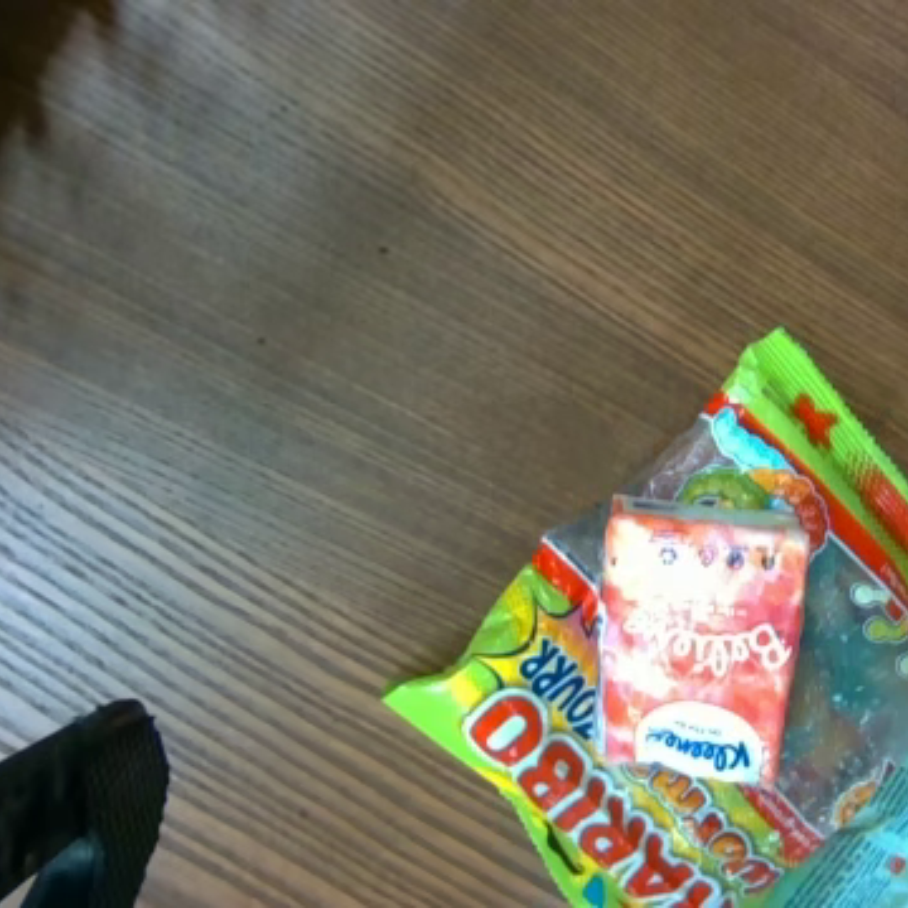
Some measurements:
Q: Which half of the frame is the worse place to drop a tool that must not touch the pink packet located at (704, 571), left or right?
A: Right.
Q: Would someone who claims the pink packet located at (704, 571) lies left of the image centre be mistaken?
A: Yes.
